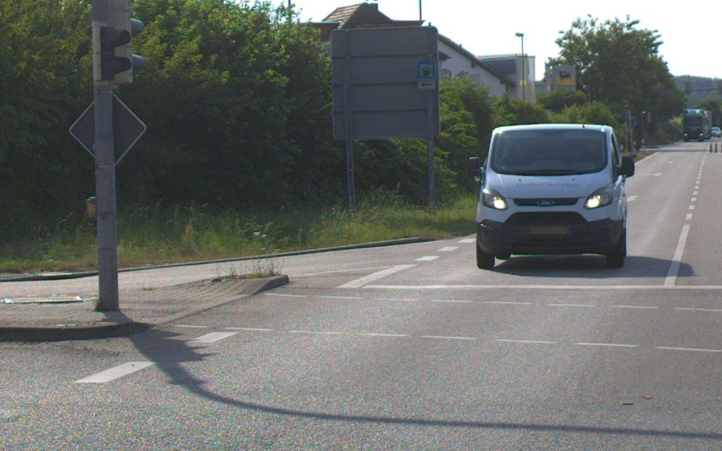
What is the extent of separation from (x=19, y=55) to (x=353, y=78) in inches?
415

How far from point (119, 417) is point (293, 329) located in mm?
6212

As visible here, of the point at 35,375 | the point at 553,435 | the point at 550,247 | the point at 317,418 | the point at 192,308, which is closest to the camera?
the point at 553,435

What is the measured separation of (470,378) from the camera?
14.6 meters

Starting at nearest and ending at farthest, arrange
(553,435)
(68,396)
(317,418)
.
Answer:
(553,435) → (317,418) → (68,396)

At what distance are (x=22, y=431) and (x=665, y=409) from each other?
382cm

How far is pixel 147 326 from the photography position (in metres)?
18.3

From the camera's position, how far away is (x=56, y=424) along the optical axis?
1232cm

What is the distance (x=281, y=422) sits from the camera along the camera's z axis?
12.1m

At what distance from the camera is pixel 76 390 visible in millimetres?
14012

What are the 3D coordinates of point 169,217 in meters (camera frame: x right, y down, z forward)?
(-3.54, -0.15, 38.87)

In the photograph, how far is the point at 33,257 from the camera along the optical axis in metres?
32.5

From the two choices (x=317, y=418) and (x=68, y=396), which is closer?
(x=317, y=418)

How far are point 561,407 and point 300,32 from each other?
39.1 metres

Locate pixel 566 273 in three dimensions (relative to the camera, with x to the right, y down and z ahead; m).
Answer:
(2.57, 0.60, 26.33)

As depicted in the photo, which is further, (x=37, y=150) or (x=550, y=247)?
(x=37, y=150)

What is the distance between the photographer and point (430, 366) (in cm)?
1530

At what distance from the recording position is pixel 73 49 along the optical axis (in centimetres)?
3966

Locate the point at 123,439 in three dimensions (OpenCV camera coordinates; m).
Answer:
(-1.29, 1.16, 11.47)

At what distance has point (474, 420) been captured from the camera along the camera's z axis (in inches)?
482

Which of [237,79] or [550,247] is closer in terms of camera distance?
[550,247]

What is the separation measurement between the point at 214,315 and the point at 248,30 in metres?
25.3

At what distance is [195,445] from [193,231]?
26.2m
